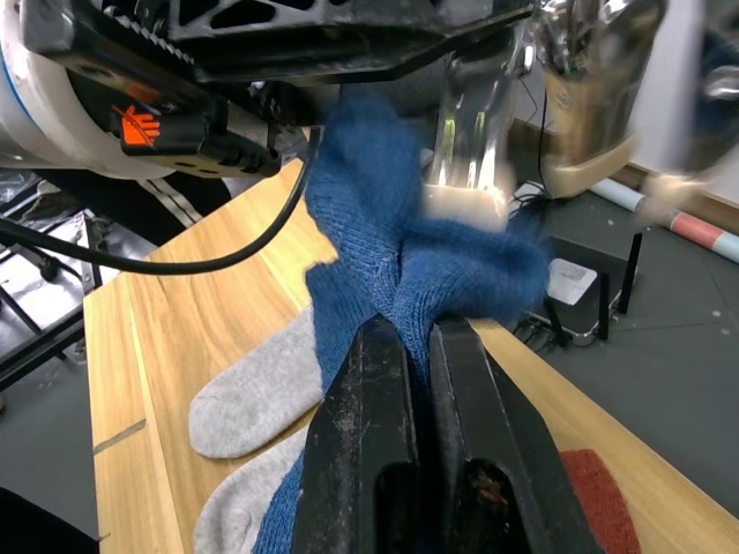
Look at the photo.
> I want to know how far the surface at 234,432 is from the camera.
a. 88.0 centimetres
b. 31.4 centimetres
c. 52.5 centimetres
b
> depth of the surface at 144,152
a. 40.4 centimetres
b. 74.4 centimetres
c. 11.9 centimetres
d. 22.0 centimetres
c
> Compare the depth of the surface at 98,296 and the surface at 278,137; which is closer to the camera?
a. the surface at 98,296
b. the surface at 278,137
b
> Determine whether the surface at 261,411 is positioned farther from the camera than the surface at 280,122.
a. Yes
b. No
a
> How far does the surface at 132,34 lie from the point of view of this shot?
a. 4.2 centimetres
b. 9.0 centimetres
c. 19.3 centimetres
b
